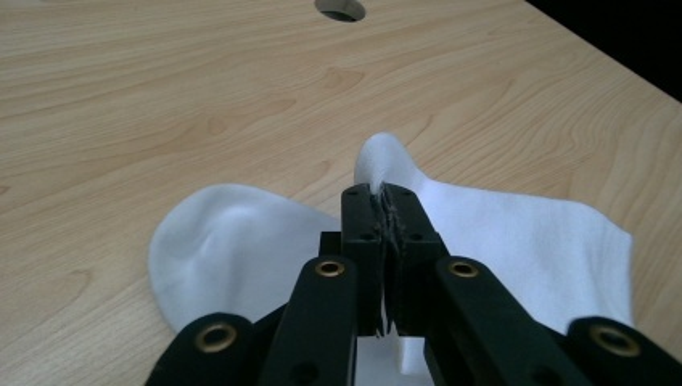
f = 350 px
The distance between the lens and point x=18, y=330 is 139 mm.
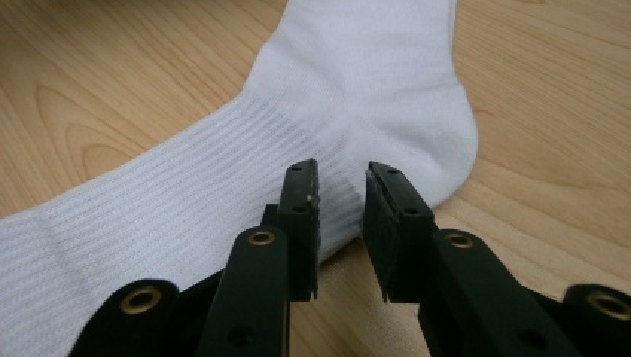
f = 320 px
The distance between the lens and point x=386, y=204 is 78 mm.
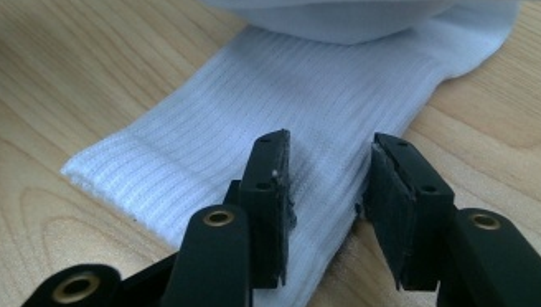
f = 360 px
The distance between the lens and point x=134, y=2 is 164 mm.
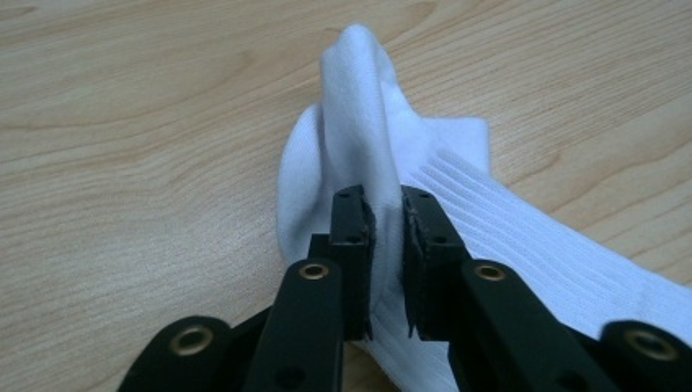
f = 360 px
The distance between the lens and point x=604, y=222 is 127 mm.
